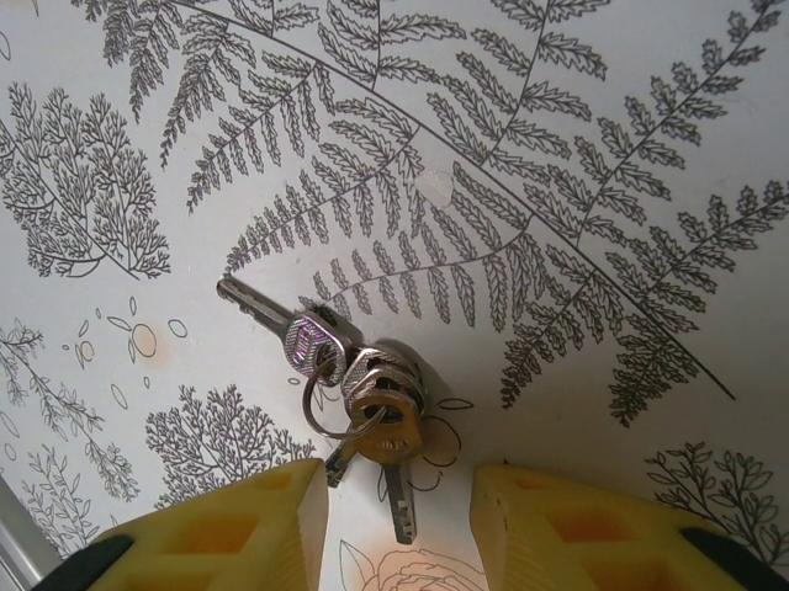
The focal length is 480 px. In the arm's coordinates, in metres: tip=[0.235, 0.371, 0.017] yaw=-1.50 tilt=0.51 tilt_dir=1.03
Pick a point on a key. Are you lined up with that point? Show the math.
Key: at (311, 341)
Going straight down, the gripper lands at: (409, 472)
Error right in the image ~ -0.021 m
Error up in the image ~ 0.025 m
Image right, in the arm's axes = (cos(yaw), sin(yaw)) = (cos(-1.50), sin(-1.50)) = (0.071, -0.997)
Image up, in the arm's axes = (-sin(yaw), cos(yaw)) = (0.997, 0.071)
Move = error right * image right + error up * image up = -0.021 * (0.071, -0.997) + 0.025 * (0.997, 0.071) = (0.023, 0.023) m
Target = tip + move = (0.235, 0.371) + (0.023, 0.023) = (0.258, 0.394) m
Distance to move = sqrt(0.023**2 + 0.023**2) = 0.033 m
Lined up (within 0.02 m)? 0.033 >= 0.02, so no
